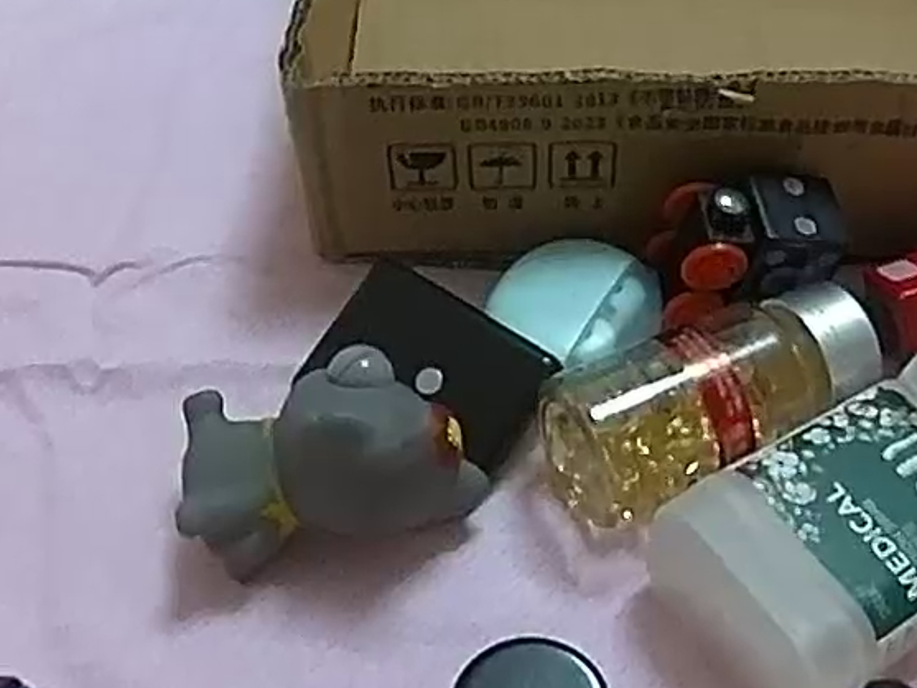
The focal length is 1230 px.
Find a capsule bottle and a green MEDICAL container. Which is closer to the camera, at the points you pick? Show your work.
Capsule bottle: pixel (708, 397), depth ≈ 31.3 cm
Green MEDICAL container: pixel (840, 545), depth ≈ 28.5 cm
Comparison: 28.5 < 31.3
Answer: green MEDICAL container
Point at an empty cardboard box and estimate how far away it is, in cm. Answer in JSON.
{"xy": [692, 125], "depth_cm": 34.9}
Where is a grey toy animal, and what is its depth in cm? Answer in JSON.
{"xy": [321, 455], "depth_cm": 30.3}
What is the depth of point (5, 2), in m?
0.510
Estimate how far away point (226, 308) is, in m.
0.392
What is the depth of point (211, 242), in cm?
41.1
